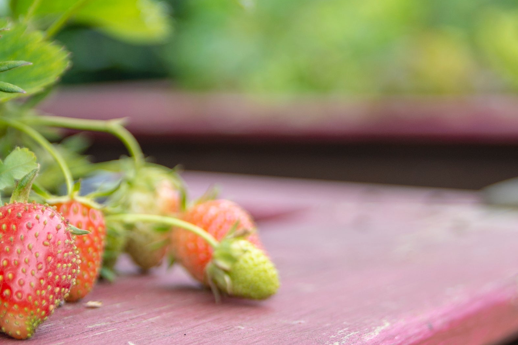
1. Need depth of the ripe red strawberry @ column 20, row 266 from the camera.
I'd say 0.312m.
